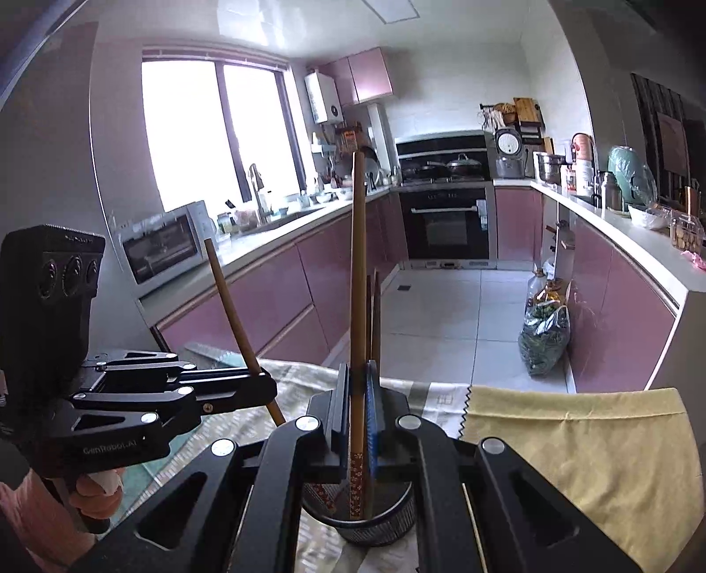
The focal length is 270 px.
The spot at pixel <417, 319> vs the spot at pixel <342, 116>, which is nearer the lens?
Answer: spot at pixel <417, 319>
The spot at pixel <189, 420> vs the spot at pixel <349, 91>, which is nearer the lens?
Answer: spot at pixel <189, 420>
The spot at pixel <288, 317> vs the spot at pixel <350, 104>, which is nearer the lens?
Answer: spot at pixel <288, 317>
